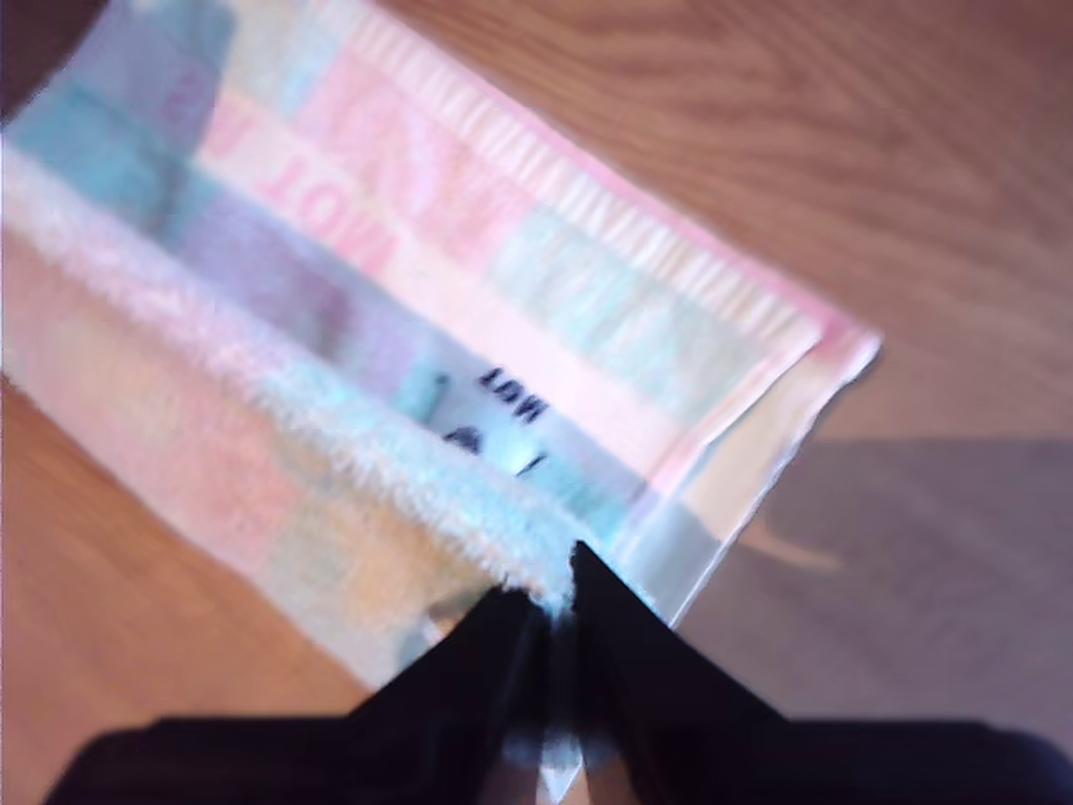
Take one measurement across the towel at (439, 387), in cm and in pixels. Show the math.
Actual size ≈ 24.6 cm
Endpoints: (19, 110), (714, 568)
Apparent size = √((714 - 19)² + (568 - 110)²) = 832 px
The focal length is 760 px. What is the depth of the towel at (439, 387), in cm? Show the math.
Distance = focal length × actual size / apparent size = 760 × 24.6 / 832 = 22.5 cm
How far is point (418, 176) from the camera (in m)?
0.215
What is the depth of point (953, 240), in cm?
19.8
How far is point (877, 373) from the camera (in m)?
0.195
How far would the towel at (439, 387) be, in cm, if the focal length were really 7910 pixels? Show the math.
Distance = focal length × actual size / apparent size = 7910 × 24.6 / 832 = 233.9 cm
